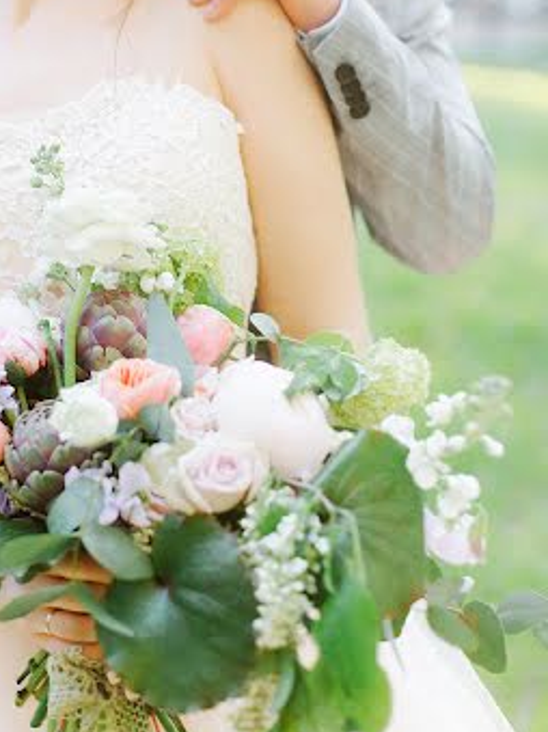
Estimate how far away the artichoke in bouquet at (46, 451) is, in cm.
201.0
